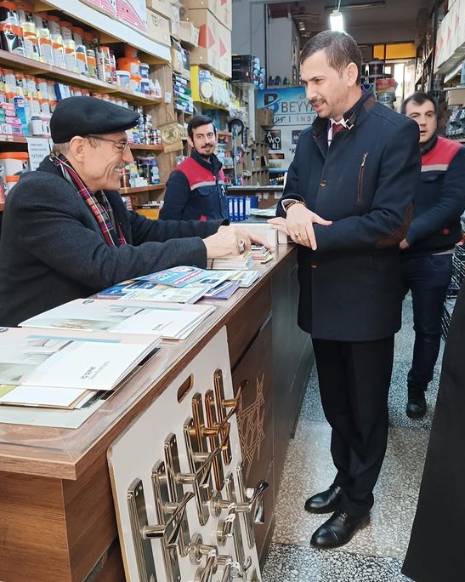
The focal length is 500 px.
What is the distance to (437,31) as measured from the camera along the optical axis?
24.5 ft

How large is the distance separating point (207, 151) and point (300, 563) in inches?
115

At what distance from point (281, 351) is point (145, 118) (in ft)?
10.0

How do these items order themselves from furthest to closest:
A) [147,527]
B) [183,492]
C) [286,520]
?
[286,520] > [183,492] > [147,527]

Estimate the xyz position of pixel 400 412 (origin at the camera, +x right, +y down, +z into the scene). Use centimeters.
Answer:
(104, 75, 310)

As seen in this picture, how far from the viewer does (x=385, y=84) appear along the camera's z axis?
1051cm

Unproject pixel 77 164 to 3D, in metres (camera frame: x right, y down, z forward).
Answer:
(-0.49, -0.40, 1.61)

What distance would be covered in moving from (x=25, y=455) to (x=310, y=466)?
2.15 metres

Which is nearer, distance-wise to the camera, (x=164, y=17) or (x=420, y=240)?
(x=420, y=240)

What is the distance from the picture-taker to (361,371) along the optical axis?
1877mm

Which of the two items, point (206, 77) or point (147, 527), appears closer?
point (147, 527)

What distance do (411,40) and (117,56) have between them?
1292 centimetres

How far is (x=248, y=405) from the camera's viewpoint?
171 cm

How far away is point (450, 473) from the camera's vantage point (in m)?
1.34

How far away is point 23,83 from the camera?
8.94ft

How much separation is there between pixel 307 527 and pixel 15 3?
114 inches

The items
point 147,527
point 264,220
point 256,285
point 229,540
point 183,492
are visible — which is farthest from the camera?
point 264,220

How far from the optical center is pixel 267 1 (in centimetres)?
933

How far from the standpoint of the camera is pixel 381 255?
5.90ft

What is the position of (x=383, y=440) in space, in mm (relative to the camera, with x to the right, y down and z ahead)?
(593, 584, 1973)

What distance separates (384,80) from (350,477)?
11.1 meters

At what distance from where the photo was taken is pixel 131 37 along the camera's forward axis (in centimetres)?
386

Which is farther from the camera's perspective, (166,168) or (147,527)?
(166,168)
